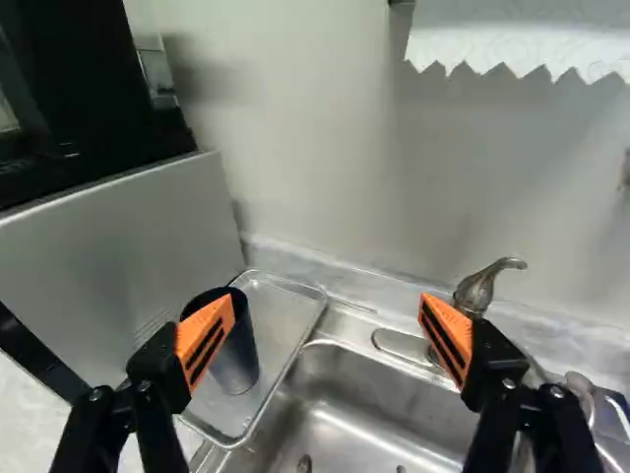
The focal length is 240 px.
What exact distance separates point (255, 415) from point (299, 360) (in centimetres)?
13.0

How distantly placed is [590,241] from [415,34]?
413 millimetres

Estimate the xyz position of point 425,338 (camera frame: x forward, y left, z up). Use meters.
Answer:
(0.478, -0.208, -0.186)

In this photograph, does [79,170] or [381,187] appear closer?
[79,170]

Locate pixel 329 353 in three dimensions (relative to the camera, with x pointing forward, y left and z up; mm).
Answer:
(484, -11, -219)

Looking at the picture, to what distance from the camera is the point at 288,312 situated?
1.758 feet

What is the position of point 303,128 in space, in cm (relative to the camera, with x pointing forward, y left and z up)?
(43.2, 3.7, 21.8)

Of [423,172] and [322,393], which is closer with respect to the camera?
[423,172]

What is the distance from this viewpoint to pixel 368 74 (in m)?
0.352

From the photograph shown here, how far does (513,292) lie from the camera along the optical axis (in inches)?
17.21

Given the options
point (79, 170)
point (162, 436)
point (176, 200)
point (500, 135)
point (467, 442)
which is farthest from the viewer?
point (467, 442)

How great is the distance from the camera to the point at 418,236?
45.2 cm

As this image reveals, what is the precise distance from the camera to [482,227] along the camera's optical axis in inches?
15.74

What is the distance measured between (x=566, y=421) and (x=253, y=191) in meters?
0.571

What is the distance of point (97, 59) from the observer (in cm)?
28.0

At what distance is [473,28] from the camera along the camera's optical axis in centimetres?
15.7

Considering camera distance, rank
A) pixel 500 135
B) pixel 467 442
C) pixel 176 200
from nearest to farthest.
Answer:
pixel 500 135
pixel 176 200
pixel 467 442

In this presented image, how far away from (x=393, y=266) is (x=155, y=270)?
1.463 ft

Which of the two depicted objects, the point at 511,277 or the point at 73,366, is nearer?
the point at 73,366

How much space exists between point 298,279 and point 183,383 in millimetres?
482

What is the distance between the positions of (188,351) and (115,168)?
340 millimetres

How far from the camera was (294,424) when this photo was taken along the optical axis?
509 millimetres

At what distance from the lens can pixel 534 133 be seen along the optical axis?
1.026ft
